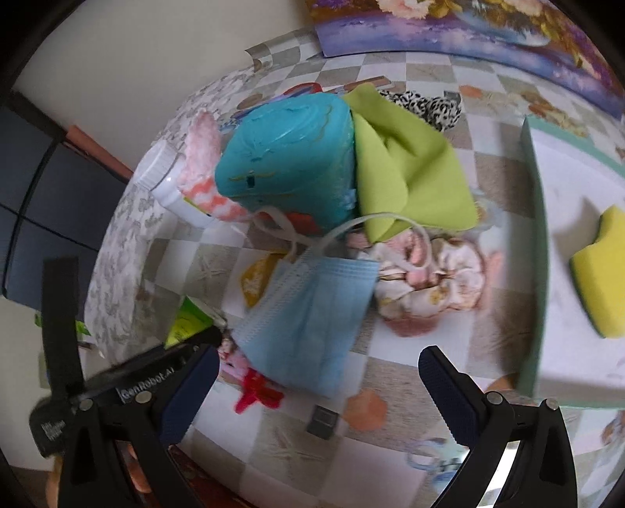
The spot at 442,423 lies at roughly 12 cm from the camera.
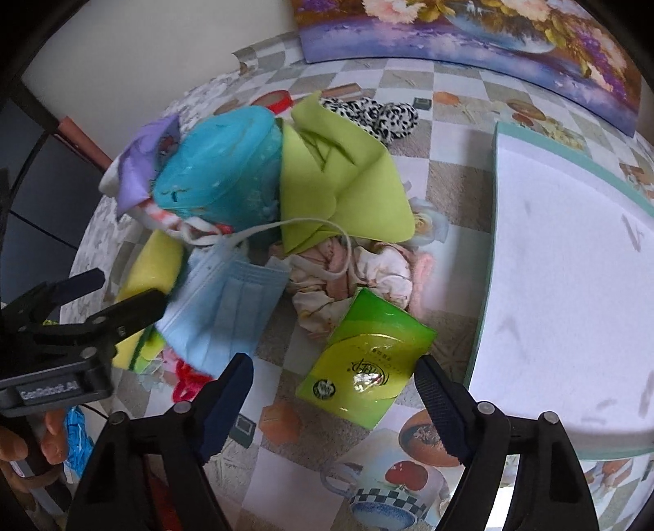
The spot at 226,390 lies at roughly 8 cm from the camera.
